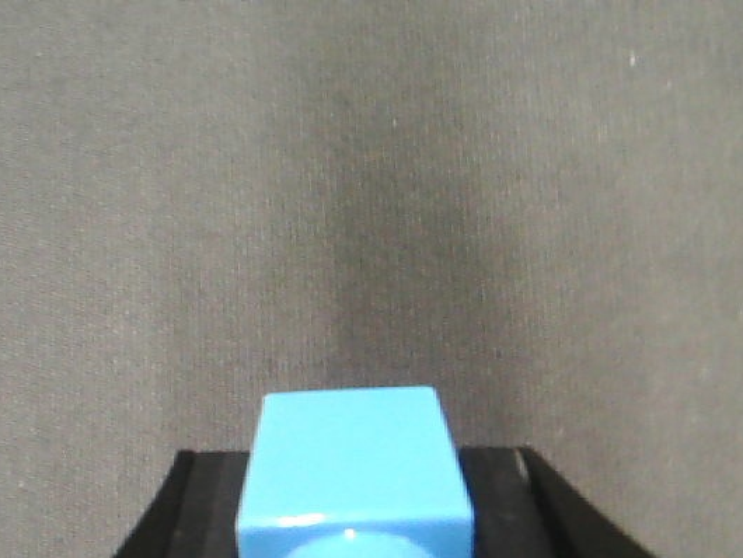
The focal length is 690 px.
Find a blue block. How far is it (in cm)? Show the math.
Position in the image: (355, 525)
Edges: (237, 529), (473, 529)
Apparent size = 473 - 237 = 236 px
True size ≈ 2.7 cm
Depth = focal length · true size / apparent size = 690 · 2.7 / 236 = 7.9 cm
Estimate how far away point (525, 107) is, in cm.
26.6
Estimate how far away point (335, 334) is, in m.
0.260
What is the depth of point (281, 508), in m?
0.082
